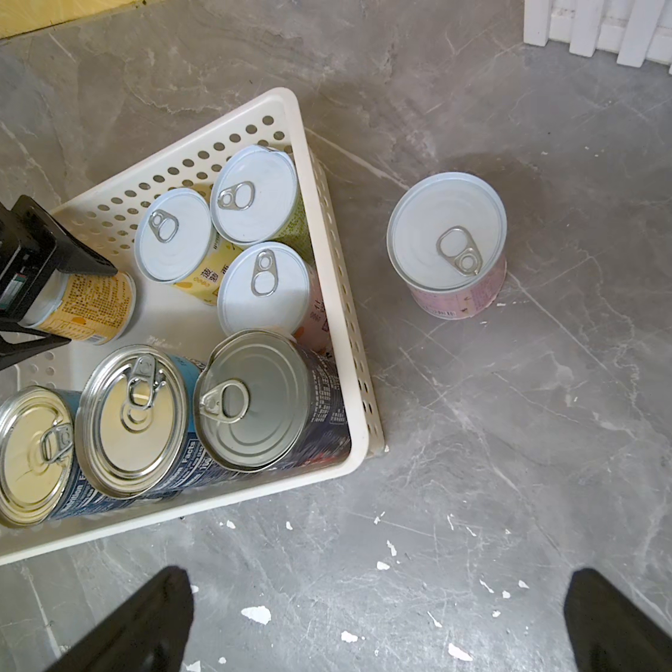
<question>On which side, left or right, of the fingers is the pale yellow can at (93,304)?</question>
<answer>left</answer>
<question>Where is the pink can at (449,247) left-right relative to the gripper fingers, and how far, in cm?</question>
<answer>5.0 centimetres right</answer>
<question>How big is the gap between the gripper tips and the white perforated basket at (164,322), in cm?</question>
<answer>36.4 centimetres</answer>
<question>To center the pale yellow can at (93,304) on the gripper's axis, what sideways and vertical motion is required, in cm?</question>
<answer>24.4 centimetres left, 2.9 centimetres down</answer>
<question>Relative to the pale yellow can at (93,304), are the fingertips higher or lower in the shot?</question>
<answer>lower</answer>
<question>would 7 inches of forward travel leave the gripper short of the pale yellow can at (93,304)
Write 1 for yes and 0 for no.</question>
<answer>1</answer>
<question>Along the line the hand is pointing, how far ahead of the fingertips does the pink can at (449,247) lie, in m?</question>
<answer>0.194 metres</answer>
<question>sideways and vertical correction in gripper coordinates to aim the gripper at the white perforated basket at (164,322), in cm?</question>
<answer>19.9 centimetres left, 5.6 centimetres down</answer>
